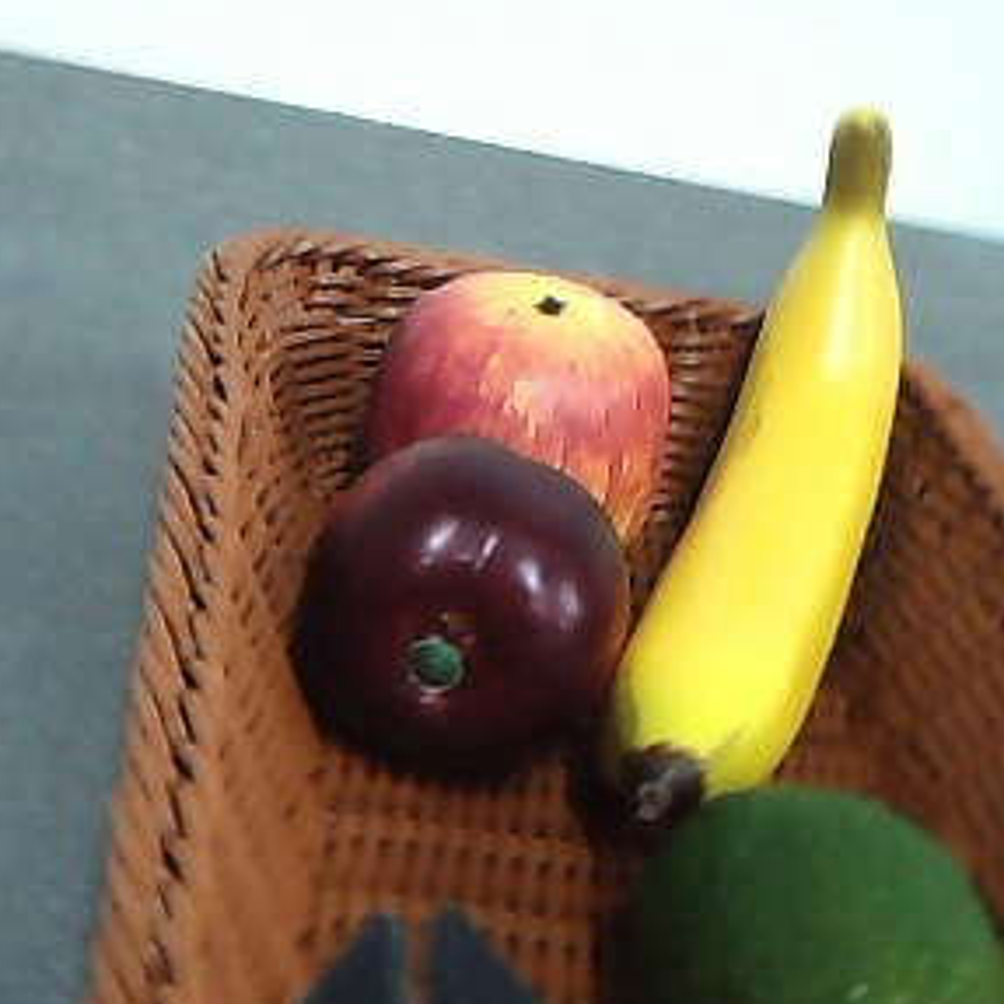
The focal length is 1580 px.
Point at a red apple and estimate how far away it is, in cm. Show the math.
Position in the image: (522, 379)
Edge pixels: (390, 341), (665, 432)
Apparent span = √((665 − 390)² + (432 − 341)²) = 290 px
True span ≈ 6.5 cm
Depth = focal length × true span ÷ apparent span = 1580 × 6.5 ÷ 290 = 35.4 cm
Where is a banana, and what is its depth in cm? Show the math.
Position in the image: (781, 491)
Edge pixels: (727, 424), (880, 485)
Apparent span = √((880 − 727)² + (485 − 424)²) = 165 px
True span ≈ 3.8 cm
Depth = focal length × true span ÷ apparent span = 1580 × 3.8 ÷ 165 = 36.4 cm
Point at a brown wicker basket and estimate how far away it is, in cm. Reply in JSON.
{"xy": [183, 785], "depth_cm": 22.4}
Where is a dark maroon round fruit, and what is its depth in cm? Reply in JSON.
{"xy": [463, 599], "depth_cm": 29.1}
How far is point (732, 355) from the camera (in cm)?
42.0
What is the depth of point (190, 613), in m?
0.257
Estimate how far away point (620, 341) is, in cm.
35.3
